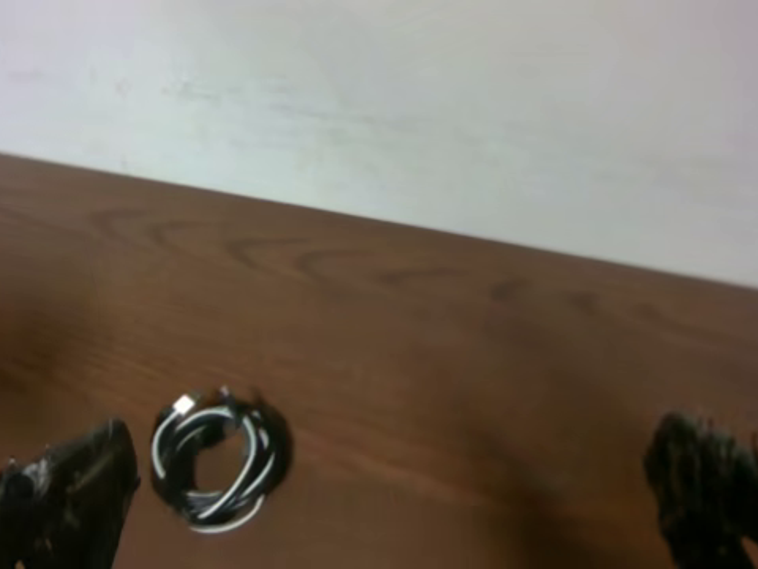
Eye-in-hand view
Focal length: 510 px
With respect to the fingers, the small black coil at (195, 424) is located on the left.
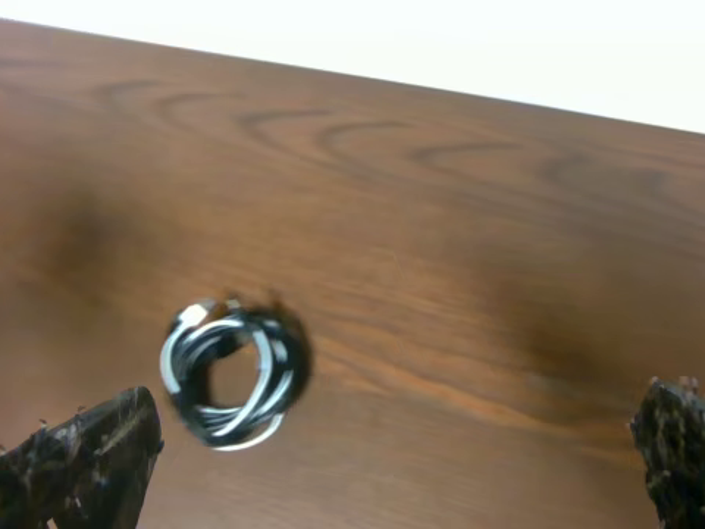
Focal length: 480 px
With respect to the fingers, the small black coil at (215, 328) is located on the left.
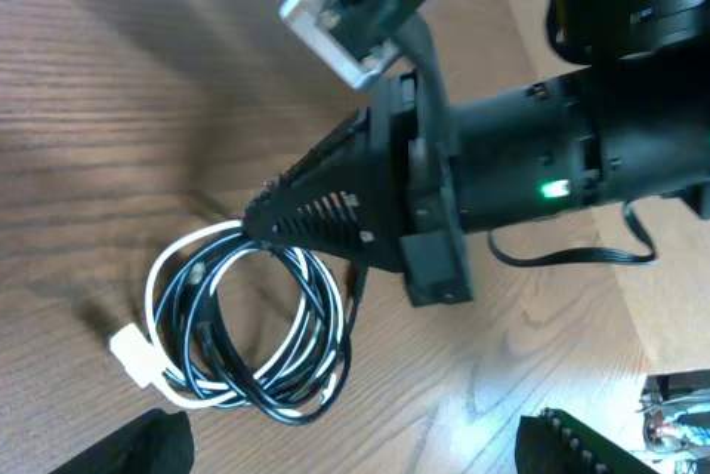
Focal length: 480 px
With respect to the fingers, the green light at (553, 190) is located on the right.
